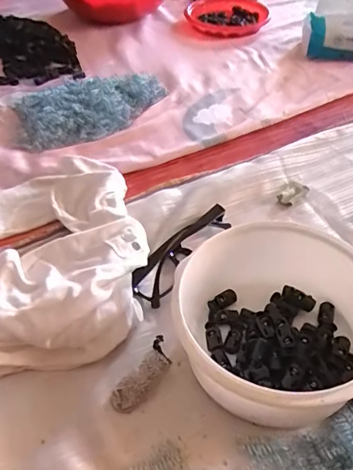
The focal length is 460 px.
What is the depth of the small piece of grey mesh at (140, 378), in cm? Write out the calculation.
Endpoints: (163, 337), (110, 403)
Real size ≈ 6.8 cm
Size in the image = sqrt((163 - 110)^2 + (403 - 337)^2) = 85 px
Depth = focal length * real size / size in the image = 460 * 6.8 / 85 = 36.8 cm
